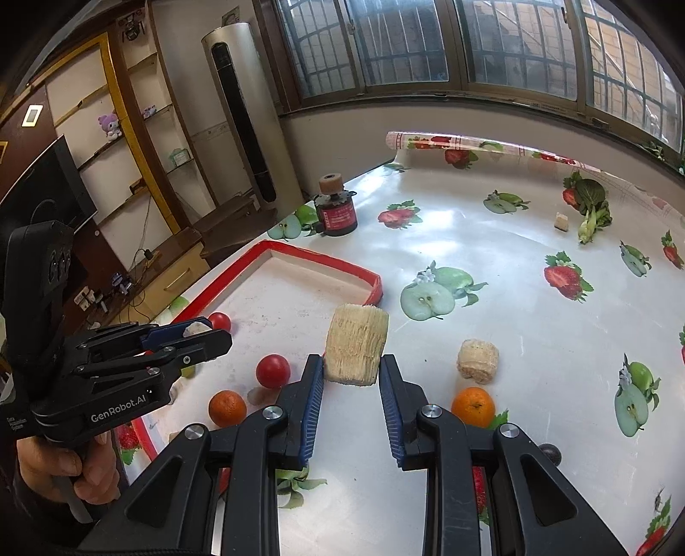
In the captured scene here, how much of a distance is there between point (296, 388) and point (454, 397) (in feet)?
0.512

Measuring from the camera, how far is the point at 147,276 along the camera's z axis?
1.380 meters

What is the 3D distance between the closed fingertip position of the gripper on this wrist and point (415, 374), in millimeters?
111

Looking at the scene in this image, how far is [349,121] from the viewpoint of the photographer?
1406 mm

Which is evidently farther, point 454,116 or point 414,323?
point 454,116

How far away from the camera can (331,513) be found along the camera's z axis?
14.7cm

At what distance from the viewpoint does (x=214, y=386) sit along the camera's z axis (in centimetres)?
24.2

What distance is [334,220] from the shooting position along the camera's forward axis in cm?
37.7

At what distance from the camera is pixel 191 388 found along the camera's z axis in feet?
0.801

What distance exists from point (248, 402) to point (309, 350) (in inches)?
3.18

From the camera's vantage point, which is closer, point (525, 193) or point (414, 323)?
point (414, 323)

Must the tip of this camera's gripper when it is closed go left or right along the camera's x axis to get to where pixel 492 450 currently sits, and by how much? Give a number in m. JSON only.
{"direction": "right", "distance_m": 0.041}

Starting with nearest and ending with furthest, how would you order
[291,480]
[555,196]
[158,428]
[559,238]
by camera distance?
[291,480] < [158,428] < [559,238] < [555,196]

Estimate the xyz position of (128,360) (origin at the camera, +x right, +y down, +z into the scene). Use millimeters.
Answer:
(-121, 36, 103)

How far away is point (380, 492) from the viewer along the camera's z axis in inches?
6.05

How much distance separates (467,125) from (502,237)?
3.428 ft

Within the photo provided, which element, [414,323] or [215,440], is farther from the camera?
[414,323]

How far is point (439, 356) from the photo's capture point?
22.5 centimetres

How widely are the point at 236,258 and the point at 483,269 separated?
344mm

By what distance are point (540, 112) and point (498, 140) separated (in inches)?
10.51

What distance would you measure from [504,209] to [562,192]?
16.5 cm

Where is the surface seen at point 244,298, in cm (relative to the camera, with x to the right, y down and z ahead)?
(-13.9, 0.5, 33.0)

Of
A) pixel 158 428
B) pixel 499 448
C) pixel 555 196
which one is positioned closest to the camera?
pixel 499 448

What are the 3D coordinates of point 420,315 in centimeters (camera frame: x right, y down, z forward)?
(7.2, 2.1, 26.3)

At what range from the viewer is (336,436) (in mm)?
193

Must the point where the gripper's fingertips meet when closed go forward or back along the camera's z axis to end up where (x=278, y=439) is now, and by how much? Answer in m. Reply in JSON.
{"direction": "back", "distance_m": 0.061}

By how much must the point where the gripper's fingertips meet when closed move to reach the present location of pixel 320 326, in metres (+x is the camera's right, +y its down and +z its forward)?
(-0.031, -0.003, 0.145)
